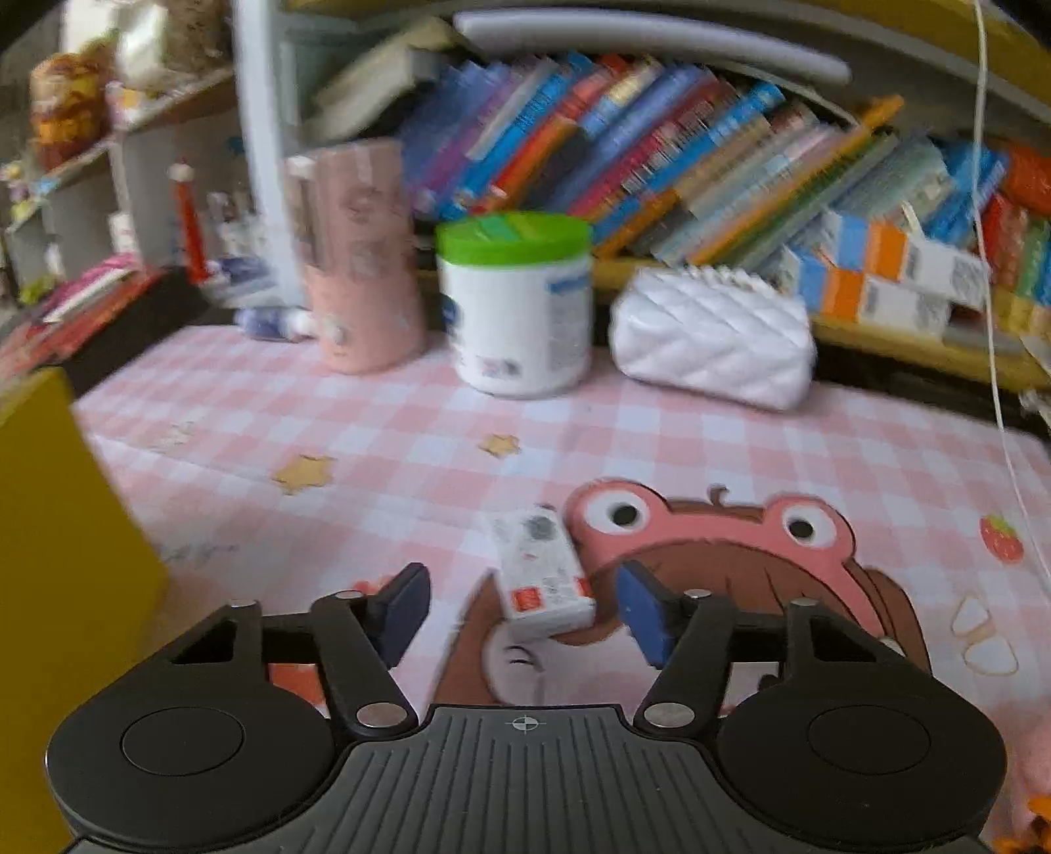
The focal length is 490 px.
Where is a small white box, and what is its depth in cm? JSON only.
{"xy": [541, 568], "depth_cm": 18.1}
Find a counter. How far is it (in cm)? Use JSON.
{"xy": [406, 420], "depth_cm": 29.0}
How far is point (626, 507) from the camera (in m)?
0.23
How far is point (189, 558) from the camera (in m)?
0.20
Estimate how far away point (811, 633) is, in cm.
8.1
